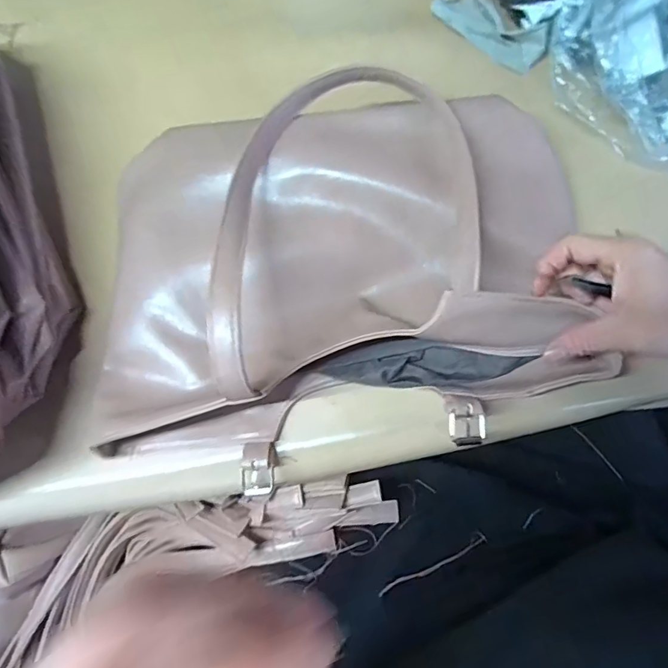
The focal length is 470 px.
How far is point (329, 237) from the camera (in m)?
0.31
